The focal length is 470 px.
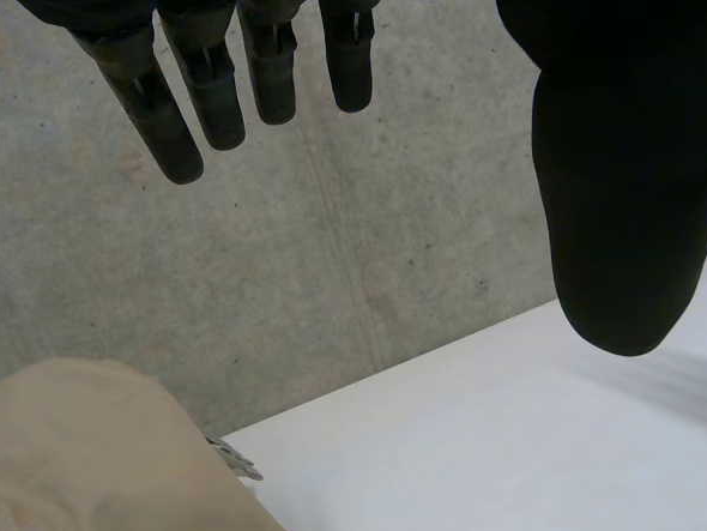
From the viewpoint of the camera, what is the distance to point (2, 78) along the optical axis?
23.39 inches

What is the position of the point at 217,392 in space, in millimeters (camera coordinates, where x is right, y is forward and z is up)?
(-201, 694, -188)

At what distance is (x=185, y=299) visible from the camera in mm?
672

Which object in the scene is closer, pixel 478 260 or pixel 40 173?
pixel 40 173

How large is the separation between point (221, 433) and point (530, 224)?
0.615 m

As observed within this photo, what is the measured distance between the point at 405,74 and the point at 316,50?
0.470 ft

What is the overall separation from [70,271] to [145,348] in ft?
0.466

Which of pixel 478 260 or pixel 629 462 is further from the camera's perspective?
pixel 478 260

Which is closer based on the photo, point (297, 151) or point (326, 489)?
point (326, 489)

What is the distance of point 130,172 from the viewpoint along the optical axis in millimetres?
641

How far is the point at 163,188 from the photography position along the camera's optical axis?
65.5 centimetres

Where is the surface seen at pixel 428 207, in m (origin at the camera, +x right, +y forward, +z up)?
(0.122, 0.767, 0.093)

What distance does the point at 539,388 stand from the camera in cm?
54.4

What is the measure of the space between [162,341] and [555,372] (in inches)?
20.83

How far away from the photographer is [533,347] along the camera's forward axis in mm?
670

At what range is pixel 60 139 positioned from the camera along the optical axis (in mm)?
616

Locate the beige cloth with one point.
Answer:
(85,474)

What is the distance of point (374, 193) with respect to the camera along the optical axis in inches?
29.13
